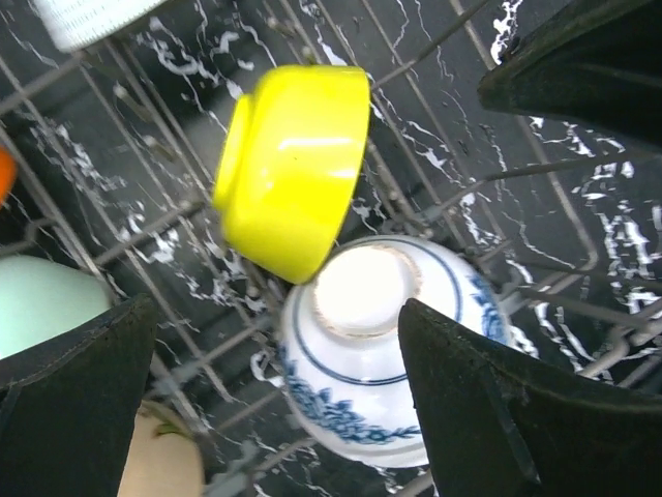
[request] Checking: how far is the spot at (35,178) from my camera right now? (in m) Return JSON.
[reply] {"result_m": 0.286}
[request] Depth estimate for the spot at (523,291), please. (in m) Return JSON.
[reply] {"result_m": 0.360}
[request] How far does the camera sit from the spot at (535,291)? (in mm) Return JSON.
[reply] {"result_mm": 362}
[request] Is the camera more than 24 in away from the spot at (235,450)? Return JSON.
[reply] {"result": false}
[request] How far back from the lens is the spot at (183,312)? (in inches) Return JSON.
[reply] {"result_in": 12.3}
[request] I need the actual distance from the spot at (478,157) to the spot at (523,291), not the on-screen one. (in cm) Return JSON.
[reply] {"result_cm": 10.9}
